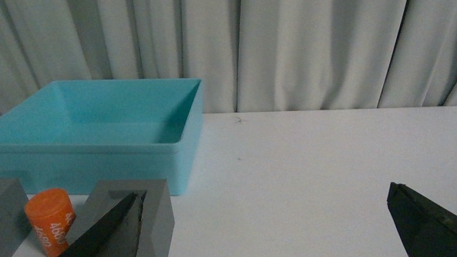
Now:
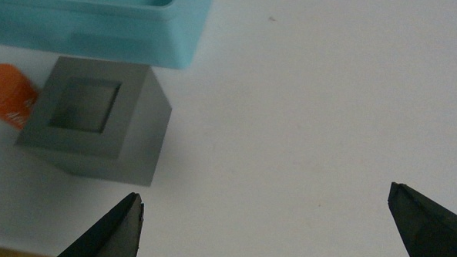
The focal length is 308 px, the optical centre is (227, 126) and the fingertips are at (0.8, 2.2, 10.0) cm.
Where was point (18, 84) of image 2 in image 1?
[65, 201]
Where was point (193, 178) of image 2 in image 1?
out of view
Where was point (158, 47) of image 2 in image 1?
[165, 176]
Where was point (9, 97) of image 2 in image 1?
[57, 210]
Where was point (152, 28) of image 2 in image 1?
[163, 160]
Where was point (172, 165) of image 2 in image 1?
out of view
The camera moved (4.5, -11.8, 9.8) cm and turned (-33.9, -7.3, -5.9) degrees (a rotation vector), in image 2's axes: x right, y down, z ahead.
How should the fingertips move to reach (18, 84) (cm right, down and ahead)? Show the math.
In image 1: (65, 201)
Lens distortion: small
Corrected for the turn = (65, 201) rotated by (33.9, 7.3, 5.9) degrees = (109, -2)
Parallax in x = 109 - 18 = 91 px
Pixels from centre = 109 - 227 = -118 px
Depth = (focal length * move right - pixels from centre * move ahead) / parallax = (308 * 4.5 - (-118) * 9.8) / 91 = (1386 - (-1156.4)) / 91 = 2542.4 / 91 = 27.9 cm
Right of the camera ≈ -19.2 cm
Down from the camera ≈ -3.8 cm
From the fingertips = (right, down, depth) - fingertips = (-19.2, -3.8, 27.9) - (0.8, 2.2, 10.0) = (-20.0, -6.0, 17.9) cm
If I closed now, would that point be between the fingertips? no
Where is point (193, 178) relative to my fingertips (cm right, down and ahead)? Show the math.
In image 1: out of view, so can't triangulate
Depth ≈ 31.2 cm
Right of the camera = (x - centre x) * depth / focal length = (193 - 227) * 31.2 / 308 = -3.4 cm
Down from the camera = (y - centre y) * depth / focal length = (178 - 126) * 31.2 / 308 = 5.3 cm
From the fingertips = (right, down, depth) - fingertips = (-3.4, 5.3, 31.2) - (0.8, 2.2, 10.0) = (-4.2, 3.1, 21.2) cm
If I closed now, would that point be between the fingertips? no
